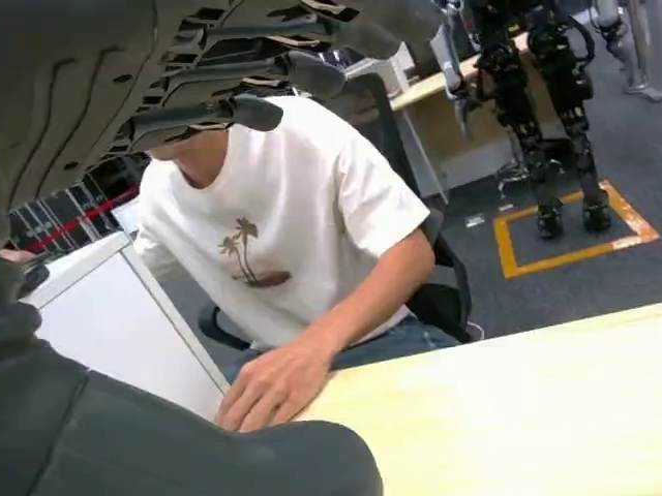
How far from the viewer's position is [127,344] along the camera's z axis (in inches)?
17.83

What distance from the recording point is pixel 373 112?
0.996 meters

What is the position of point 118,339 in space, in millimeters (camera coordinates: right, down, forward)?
(-212, 92, 445)

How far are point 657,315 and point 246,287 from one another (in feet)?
1.891

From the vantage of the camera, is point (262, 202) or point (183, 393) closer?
point (183, 393)

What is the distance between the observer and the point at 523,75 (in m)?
1.862

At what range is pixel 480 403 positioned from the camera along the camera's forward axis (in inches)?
15.26

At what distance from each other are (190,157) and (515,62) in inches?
63.76

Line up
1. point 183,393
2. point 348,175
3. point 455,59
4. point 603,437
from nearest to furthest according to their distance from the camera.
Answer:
point 603,437, point 183,393, point 348,175, point 455,59

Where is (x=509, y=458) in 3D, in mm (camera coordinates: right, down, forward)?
(133, 157, 331)

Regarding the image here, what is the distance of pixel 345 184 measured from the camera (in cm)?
67.0

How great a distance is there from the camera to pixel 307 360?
53.4cm

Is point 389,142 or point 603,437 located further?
point 389,142

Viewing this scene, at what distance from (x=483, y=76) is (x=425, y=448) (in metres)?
1.897

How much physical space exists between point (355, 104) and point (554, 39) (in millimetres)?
1153

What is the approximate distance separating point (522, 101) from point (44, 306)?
2.018m

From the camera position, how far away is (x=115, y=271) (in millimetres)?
464

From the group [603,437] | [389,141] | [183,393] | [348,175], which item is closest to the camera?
[603,437]

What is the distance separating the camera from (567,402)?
352 millimetres

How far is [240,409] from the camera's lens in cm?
50.3

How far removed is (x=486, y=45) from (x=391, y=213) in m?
1.487

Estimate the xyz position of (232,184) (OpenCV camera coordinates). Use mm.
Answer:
(-150, -96, 680)

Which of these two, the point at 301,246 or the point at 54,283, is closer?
the point at 54,283
